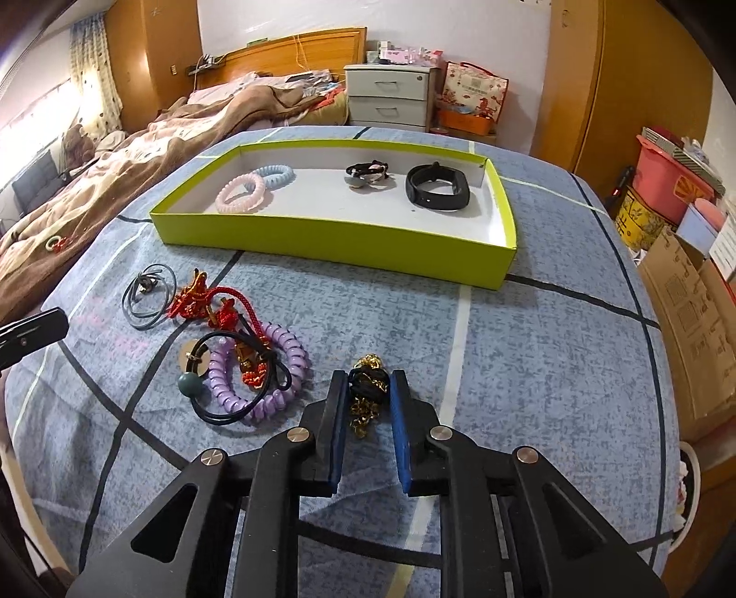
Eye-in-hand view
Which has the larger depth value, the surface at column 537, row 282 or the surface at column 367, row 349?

The surface at column 537, row 282

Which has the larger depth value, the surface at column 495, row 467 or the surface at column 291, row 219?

The surface at column 291, row 219

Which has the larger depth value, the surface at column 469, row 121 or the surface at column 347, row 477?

The surface at column 469, row 121

